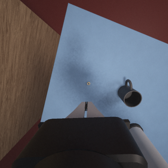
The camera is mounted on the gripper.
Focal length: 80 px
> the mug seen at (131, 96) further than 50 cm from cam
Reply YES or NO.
NO.
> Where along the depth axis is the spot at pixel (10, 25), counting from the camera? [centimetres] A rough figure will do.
Approx. 49 cm.
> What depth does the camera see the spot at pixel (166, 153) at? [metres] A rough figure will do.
Approx. 0.43 m.
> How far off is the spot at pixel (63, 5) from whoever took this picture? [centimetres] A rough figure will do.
Approx. 107 cm.
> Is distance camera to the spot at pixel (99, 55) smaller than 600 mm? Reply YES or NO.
YES.
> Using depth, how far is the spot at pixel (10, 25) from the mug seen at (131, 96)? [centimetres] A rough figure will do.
Approx. 75 cm.
